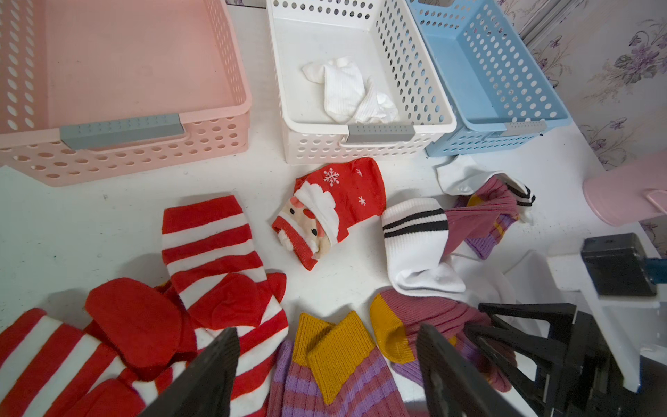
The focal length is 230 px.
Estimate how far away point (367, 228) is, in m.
0.30
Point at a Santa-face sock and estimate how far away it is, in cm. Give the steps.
Position in the image: (339, 194)
Endpoints: (281, 242), (377, 166)
Apparent span = √((377 − 281)² + (242 − 166)²) = 122 px
Physical span ≈ 15.6 cm
Distance = focal length × physical span ÷ apparent span = 230 × 15.6 ÷ 122 = 29.4 cm
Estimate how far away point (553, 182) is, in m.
0.42
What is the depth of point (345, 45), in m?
0.41
